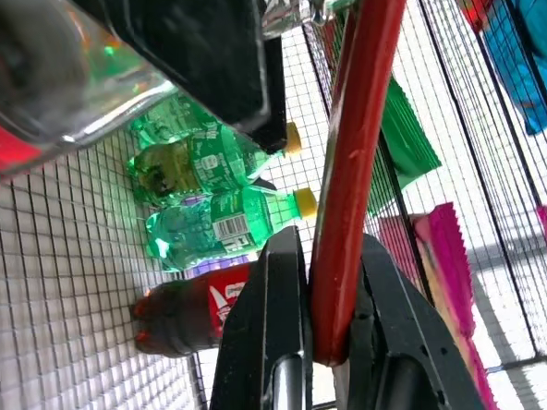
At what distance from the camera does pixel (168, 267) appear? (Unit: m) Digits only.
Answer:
0.332
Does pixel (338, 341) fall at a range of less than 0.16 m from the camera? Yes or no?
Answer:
Yes
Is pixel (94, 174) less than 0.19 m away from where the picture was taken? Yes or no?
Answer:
No
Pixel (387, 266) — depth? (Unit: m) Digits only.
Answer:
0.076
